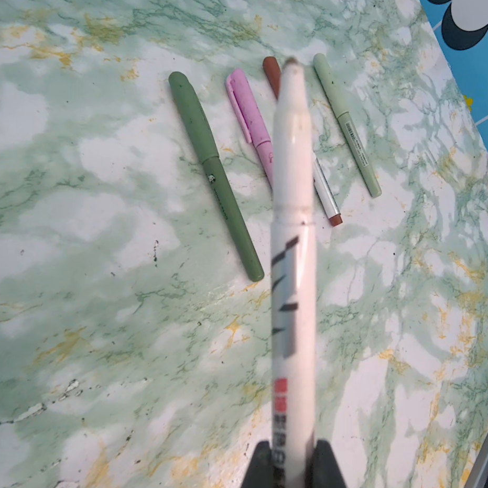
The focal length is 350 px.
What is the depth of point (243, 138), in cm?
26.4
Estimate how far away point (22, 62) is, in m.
0.19
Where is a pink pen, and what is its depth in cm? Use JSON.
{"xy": [239, 90], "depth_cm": 26.1}
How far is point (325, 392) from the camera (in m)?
0.25
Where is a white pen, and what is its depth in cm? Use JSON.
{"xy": [294, 328], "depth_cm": 7.7}
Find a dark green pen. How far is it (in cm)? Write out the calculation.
Position in the image: (186, 101)
Edges: (174, 72), (260, 279)
Size in the image = √((260 - 174)² + (279 - 72)²) = 224 px
Real size ≈ 13.8 cm
Distance = focal length · real size / size in the image = 350 · 13.8 / 224 = 21.6 cm
